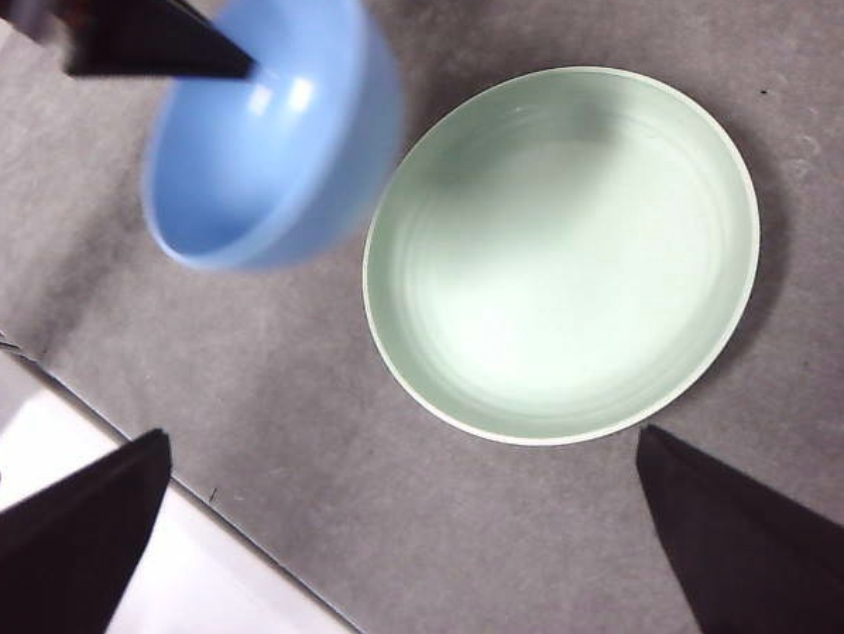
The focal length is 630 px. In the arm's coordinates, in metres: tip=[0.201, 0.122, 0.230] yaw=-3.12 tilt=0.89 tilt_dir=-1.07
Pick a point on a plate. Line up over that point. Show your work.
Plate: at (562, 254)
Where the gripper would land: (628, 515)
Gap right in the picture: about -0.014 m
Gap up in the picture: about 0.129 m
Picture right, in the arm's axes = (cos(yaw), sin(yaw)) = (cos(-3.12), sin(-3.12)) = (-1.000, -0.022)
Picture up, in the arm's axes = (-sin(yaw), cos(yaw)) = (0.022, -1.000)
Move = gap right * picture right + gap up * picture up = -0.014 * (-1.000, -0.022) + 0.129 * (0.022, -1.000) = (0.017, -0.129) m
Target = tip + move = (0.201, 0.122) + (0.017, -0.129) = (0.218, -0.007) m
Distance to move = sqrt(0.017^2 + (-0.129)^2) = 0.130 m
Lined up to begin with (within 0.02 m)? 0.130 >= 0.02, so no
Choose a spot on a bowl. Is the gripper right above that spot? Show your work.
Bowl: at (273, 143)
Where the gripper would land: (628, 515)
Gap right in the picture: about -0.155 m
Gap up in the picture: about 0.199 m
Picture right, in the arm's axes = (cos(yaw), sin(yaw)) = (cos(-3.12), sin(-3.12)) = (-1.000, -0.022)
Picture up, in the arm's axes = (-sin(yaw), cos(yaw)) = (0.022, -1.000)
Move = gap right * picture right + gap up * picture up = -0.155 * (-1.000, -0.022) + 0.199 * (0.022, -1.000) = (0.159, -0.196) m
Target = tip + move = (0.201, 0.122) + (0.159, -0.196) = (0.360, -0.074) m
Distance to move = sqrt(0.159^2 + (-0.196)^2) = 0.252 m
Lined up (within 0.02 m)? 0.252 >= 0.02, so no
